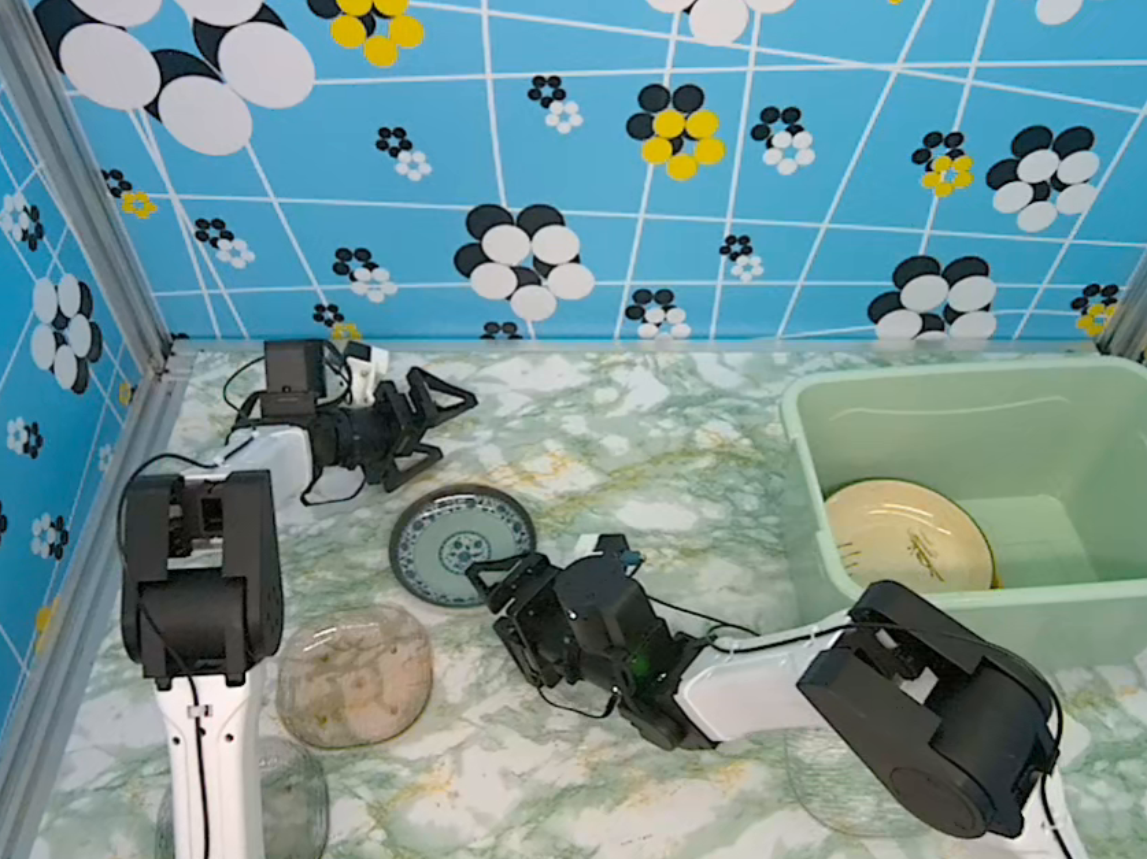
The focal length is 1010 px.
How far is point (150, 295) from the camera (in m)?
1.207
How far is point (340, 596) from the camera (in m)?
1.018
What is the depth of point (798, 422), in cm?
90.4
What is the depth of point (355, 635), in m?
0.982
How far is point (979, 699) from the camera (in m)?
0.576
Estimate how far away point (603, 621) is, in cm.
78.1
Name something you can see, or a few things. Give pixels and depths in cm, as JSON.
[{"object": "greenish glass plate", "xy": [293, 807], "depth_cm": 87.9}]
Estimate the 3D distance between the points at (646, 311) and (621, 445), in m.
0.195
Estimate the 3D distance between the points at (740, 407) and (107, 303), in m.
0.745
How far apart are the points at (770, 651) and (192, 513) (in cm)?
40.6
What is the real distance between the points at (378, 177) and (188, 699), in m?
0.632
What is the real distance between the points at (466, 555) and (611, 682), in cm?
27.2
